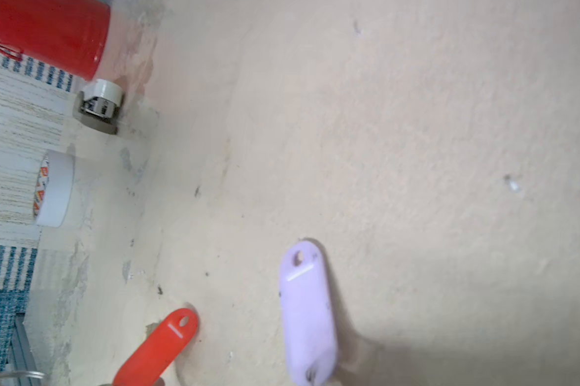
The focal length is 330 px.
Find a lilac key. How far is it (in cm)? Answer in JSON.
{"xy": [307, 311], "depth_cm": 11.9}
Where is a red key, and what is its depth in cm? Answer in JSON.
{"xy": [154, 355], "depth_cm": 16.5}
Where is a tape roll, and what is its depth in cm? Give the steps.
Position in the image: (53, 190)
Endpoints: (47, 225), (60, 152)
Apparent size = √((60 - 47)² + (225 - 152)²) = 74 px
Actual size ≈ 8.8 cm
Distance = focal length · actual size / apparent size = 330 · 8.8 / 74 = 39.2 cm
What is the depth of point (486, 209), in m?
0.088
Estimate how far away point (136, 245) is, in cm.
24.6
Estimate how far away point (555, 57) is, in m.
0.082
